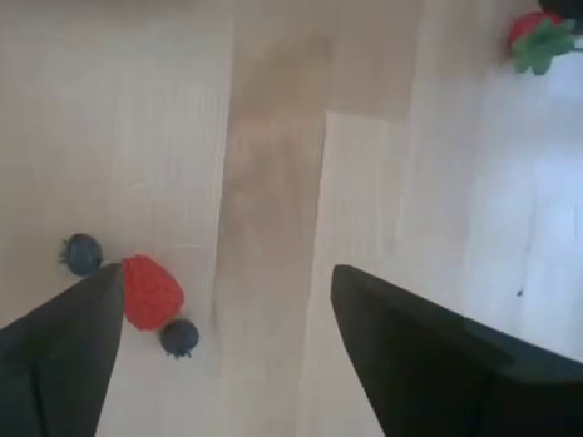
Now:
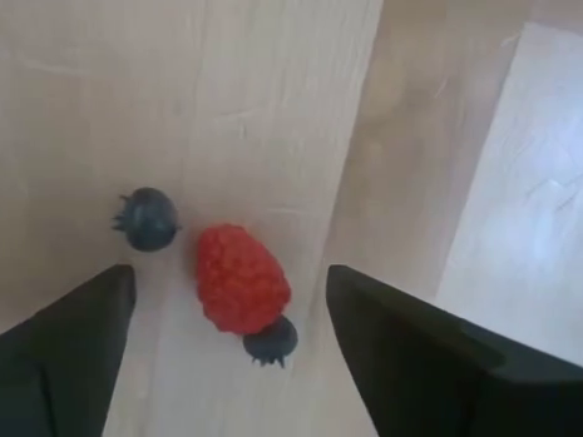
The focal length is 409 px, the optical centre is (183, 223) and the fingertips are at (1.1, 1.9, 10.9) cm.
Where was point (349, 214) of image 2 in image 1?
[229, 245]
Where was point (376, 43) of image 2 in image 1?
[229, 127]
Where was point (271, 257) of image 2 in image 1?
[171, 277]
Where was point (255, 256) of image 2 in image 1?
[160, 276]
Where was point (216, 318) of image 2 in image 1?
[134, 321]
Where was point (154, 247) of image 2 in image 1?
[86, 271]
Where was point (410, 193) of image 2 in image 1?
[272, 227]
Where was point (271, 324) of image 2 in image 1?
[173, 324]
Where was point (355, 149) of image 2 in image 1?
[226, 200]
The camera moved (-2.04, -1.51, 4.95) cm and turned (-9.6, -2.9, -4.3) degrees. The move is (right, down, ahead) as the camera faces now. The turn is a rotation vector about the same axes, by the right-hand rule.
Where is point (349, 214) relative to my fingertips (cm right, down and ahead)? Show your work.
Match in image 1: (229, 245)
Lens distortion: small
Without the rotation = (229, 245) rotated by (9.6, 2.9, 4.3) degrees = (251, 180)
Disparity in x = 251 − 349 = -98 px
Pixels from centre = 251 − 183 = 68 px
Depth = (focal length × move right − pixels from centre × move ahead) / disparity = (409 × (-2.04) − 68 × 4.95) / (-98) = (-834.36 − 336.6) / (-98) = -1170.96 / (-98) = 11.9 cm
Right of the camera = (x − centre x) × depth / focal length = (349 − 183) × 11.9 / 409 = 4.8 cm
Down from the camera = (y − centre y) × depth / focal length = (214 − 223) × 11.9 / 409 = -0.3 cm
From the fingertips = (right, down, depth) − fingertips = (4.8, -0.3, 11.9) − (1.1, 1.9, 10.9) = (3.7, -2.2, 1.0) cm
Between the fingers? no
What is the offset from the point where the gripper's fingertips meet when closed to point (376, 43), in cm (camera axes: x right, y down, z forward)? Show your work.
Match in image 1: (229, 127)
Lens distortion: small
Without the rotation = (229, 127) rotated by (9.6, 2.9, 4.3) degrees = (264, 55)
Disparity in x = 264 − 376 = -112 px
Pixels from centre = 264 − 183 = 81 px
Depth = (focal length × move right − pixels from centre × move ahead) / disparity = (409 × (-2.04) − 81 × 4.95) / (-112) = (-834.36 − 400.95) / (-112) = -1235.31 / (-112) = 11.0 cm
Right of the camera = (x − centre x) × depth / focal length = (376 − 183) × 11.0 / 409 = 5.2 cm
Down from the camera = (y − centre y) × depth / focal length = (43 − 223) × 11.0 / 409 = -4.8 cm
From the fingertips = (right, down, depth) − fingertips = (5.2, -4.8, 11.0) − (1.1, 1.9, 10.9) = (4.1, -6.7, 0.1) cm
Between the fingers? no
